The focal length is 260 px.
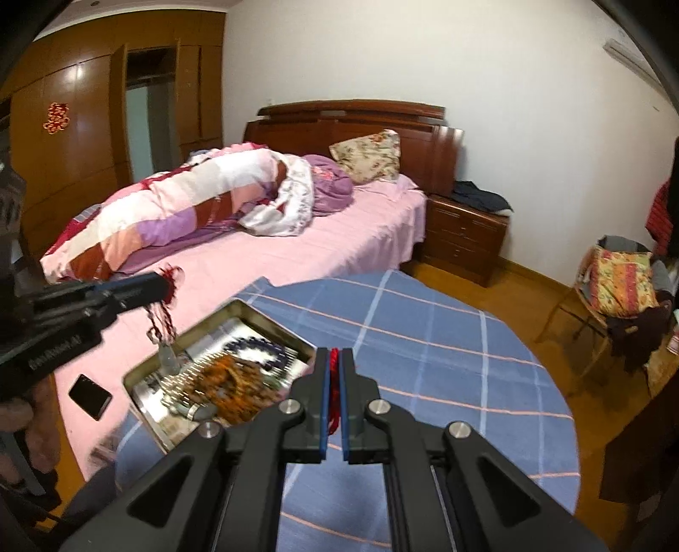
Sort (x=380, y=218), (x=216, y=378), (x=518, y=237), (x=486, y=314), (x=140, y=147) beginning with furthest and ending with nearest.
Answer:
(x=140, y=147), (x=518, y=237), (x=380, y=218), (x=486, y=314), (x=216, y=378)

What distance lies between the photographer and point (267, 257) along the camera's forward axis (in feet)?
2.718

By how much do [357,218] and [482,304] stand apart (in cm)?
91.2

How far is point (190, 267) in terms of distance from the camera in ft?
2.524

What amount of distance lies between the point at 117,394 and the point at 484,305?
5.531 ft

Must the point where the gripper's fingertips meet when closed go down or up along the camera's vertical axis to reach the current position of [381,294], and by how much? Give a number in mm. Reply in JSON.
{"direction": "up", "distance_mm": 29}

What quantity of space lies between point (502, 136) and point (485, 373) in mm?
1791

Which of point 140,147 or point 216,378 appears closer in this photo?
point 216,378

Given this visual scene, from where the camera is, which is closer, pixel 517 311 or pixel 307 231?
pixel 307 231

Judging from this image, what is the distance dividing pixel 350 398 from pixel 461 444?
0.134 ft

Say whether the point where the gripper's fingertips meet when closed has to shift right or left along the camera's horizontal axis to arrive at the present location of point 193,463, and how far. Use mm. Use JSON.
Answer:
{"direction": "left", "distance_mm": 38}

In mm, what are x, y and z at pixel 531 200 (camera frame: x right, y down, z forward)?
(1423, -639, 1355)

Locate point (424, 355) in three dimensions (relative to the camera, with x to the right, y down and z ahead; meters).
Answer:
(0.126, 0.088, 0.331)

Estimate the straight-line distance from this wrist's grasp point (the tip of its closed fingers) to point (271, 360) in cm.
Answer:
18.9

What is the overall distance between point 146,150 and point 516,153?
4.033 metres

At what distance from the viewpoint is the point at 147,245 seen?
29.62 inches

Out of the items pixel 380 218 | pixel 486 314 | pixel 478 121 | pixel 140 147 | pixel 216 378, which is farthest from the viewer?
pixel 140 147

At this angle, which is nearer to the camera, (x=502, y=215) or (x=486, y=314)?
(x=486, y=314)

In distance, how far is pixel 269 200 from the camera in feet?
3.336

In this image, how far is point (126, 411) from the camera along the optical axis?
0.359 m

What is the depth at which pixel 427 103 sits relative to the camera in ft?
4.683

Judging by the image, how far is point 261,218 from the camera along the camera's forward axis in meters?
0.944

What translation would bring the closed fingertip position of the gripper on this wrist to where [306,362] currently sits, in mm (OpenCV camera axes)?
(-31, 52, 185)

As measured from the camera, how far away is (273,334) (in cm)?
33.6

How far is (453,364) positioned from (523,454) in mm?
163

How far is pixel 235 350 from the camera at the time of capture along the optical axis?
320 mm

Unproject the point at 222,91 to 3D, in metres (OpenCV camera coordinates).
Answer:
(-1.326, -2.431, 2.298)
